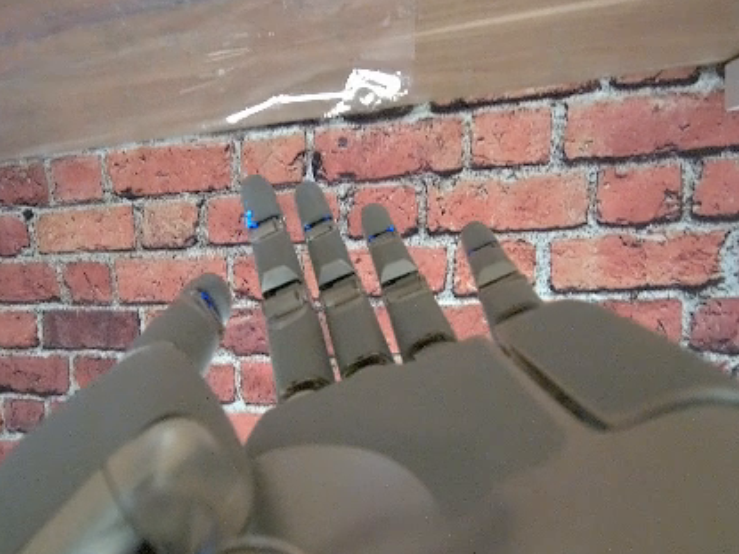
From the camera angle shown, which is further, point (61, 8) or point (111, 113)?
point (111, 113)

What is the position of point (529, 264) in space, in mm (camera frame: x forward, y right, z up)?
(496, 187, 13)

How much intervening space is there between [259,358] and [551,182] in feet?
1.366

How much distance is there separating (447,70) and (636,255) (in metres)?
0.295

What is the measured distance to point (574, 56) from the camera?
38.4cm

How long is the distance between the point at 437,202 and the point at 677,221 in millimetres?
259

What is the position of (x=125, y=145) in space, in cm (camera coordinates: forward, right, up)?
(50.8, -33.5, 16.6)

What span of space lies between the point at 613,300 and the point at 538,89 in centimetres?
23.7

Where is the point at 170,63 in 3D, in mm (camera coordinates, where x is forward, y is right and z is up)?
(297, -158, 155)

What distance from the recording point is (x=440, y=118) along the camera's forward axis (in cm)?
47.9

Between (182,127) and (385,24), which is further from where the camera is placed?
(182,127)

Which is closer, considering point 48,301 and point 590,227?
point 590,227

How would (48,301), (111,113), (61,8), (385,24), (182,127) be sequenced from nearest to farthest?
(61,8) < (385,24) < (111,113) < (182,127) < (48,301)

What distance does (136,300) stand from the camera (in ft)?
1.756

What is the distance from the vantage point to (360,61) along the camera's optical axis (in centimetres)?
33.3

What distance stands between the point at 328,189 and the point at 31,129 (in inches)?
13.53

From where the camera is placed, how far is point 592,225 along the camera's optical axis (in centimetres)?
48.6

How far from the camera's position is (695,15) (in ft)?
1.090

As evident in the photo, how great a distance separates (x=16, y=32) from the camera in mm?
231

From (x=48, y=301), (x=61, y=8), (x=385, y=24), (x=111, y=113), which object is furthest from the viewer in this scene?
(x=48, y=301)

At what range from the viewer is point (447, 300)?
0.506m

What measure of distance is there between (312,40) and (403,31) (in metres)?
0.067

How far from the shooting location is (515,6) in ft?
0.928
